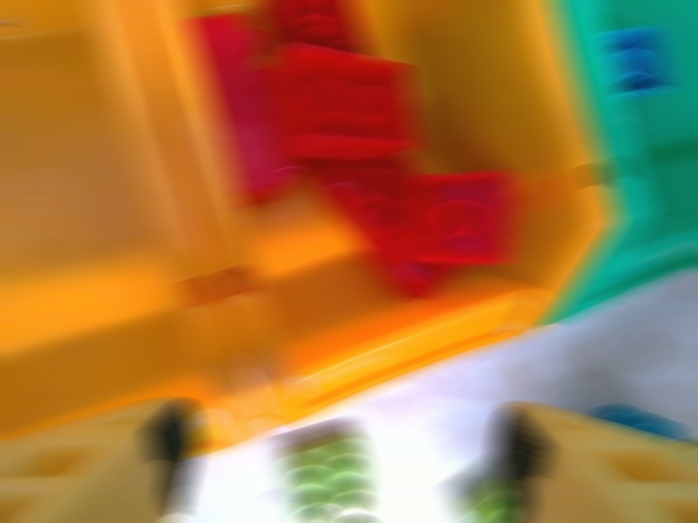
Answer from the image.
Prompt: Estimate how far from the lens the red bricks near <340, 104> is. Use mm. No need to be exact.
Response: Around 149 mm

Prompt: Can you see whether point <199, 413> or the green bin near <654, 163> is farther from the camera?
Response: The green bin near <654, 163>

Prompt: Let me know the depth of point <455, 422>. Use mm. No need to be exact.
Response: Around 205 mm

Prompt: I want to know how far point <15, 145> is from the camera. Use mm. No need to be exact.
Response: Around 162 mm

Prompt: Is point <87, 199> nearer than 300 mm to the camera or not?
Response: Yes

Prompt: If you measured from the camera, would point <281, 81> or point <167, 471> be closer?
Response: Point <167, 471>

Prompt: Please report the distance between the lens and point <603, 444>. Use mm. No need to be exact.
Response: Around 71 mm

